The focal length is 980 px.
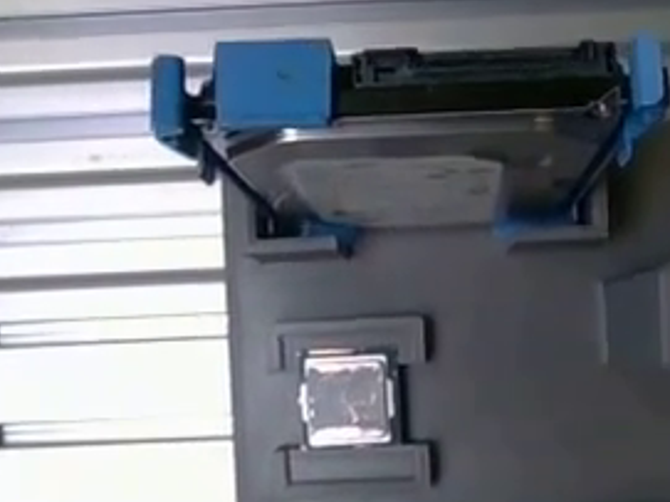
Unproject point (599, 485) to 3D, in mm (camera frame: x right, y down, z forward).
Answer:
(100, 88, 355)

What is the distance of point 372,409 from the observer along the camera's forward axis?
35.6 cm

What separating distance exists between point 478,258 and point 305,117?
15.9cm

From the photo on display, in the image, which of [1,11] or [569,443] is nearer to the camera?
[569,443]

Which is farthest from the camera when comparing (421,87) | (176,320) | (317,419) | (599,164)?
(176,320)

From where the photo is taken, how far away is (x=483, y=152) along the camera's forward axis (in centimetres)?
25.0

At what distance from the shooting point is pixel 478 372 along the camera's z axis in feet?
1.193

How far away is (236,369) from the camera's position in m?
0.374

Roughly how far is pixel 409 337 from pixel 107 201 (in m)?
0.129

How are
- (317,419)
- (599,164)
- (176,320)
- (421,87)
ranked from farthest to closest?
(176,320) > (317,419) > (599,164) > (421,87)

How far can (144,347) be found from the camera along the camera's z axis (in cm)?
38.5

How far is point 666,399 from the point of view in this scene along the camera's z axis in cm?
35.5

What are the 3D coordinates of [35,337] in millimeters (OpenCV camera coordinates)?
(-115, 34, 391)

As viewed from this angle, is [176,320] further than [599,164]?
Yes

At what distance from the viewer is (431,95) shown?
227 mm

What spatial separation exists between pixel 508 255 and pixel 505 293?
14mm

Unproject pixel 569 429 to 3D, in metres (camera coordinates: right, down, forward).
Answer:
(0.088, 0.067, 0.358)

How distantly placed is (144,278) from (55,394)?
0.057 m

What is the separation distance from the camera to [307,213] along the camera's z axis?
1.083 ft

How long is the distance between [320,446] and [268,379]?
0.108ft

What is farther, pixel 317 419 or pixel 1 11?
pixel 1 11

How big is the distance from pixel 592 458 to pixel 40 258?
0.226m

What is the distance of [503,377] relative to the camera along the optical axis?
0.362 metres
